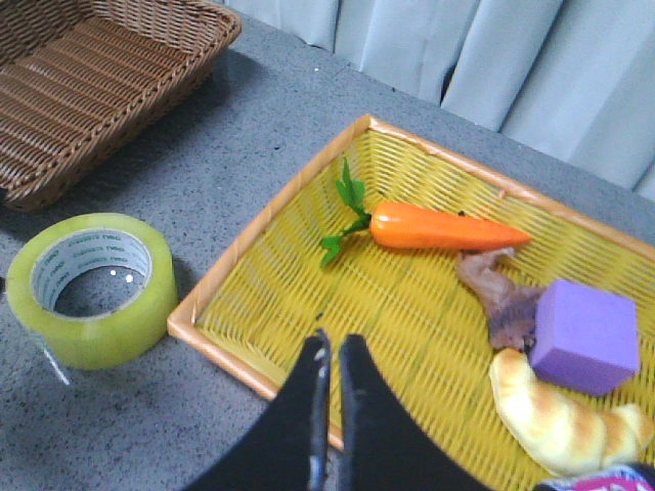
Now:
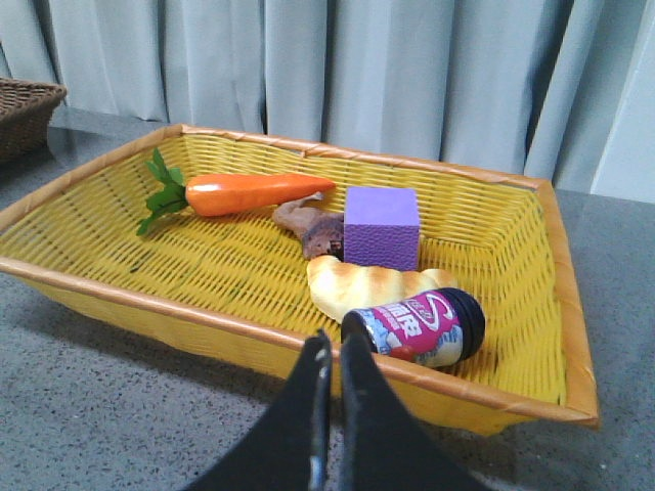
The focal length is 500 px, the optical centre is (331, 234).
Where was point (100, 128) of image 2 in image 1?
[263, 53]
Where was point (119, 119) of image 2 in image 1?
[281, 38]
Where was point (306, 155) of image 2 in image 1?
[505, 196]
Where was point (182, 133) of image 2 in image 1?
[369, 128]
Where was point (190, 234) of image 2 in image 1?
[368, 267]
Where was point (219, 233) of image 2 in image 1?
[396, 269]
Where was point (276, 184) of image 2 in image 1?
[469, 232]
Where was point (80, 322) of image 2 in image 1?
hidden
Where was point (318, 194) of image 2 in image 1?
[510, 250]
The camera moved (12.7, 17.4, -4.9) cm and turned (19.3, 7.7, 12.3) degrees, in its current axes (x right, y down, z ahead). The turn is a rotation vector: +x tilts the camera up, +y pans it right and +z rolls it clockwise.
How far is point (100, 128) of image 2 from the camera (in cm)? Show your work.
Same point in image 1: (263, 53)
Lens distortion: small
Without the rotation = (263, 53) rotated by (-19.3, -7.7, -12.3) degrees = (180, 250)
Disparity in y = 250 − 128 = 122 px
Pixels from centre = 250 − 234 = 16 px
Depth = (focal length × move down − pixels from centre × move ahead) ÷ disparity = (500 × 17.4 − 16 × (-4.9)) ÷ 122 = (8700 − (-78.4)) ÷ 122 = 8778.4 ÷ 122 = 72.0 cm
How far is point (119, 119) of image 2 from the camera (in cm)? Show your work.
Same point in image 1: (281, 38)
Lens distortion: small
Without the rotation = (281, 38) rotated by (-19.3, -7.7, -12.3) degrees = (196, 233)
Disparity in y = 233 − 119 = 114 px
Pixels from centre = 233 − 234 = -1 px
Depth = (focal length × move down − pixels from centre × move ahead) ÷ disparity = (500 × 17.4 − (-1) × (-4.9)) ÷ 114 = (8700 − 4.9) ÷ 114 = 8695.1 ÷ 114 = 76.3 cm
